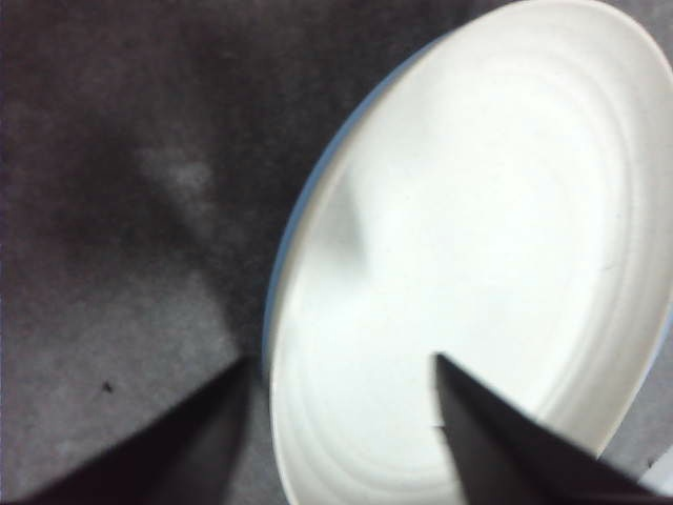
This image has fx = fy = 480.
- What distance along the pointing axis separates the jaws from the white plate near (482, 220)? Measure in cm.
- Roughly 6.8 centimetres.
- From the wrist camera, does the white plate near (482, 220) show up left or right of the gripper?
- Right.
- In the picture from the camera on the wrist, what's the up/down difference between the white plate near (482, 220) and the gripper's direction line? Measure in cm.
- Up: 1.9 centimetres.
